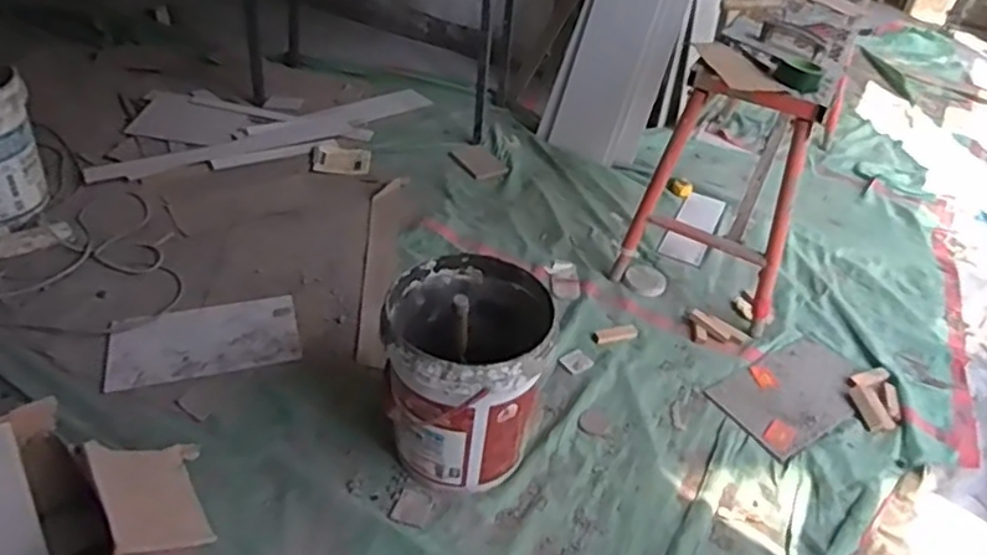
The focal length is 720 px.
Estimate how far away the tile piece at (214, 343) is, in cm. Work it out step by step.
Endpoints: (105, 358), (297, 326)
Physical span ≈ 43.7 cm
Span in pixels = sqrt((297 - 105)^2 + (358 - 326)^2) = 195 px
Depth = focal length * physical span / span in pixels = 720 * 43.7 / 195 = 161.4 cm
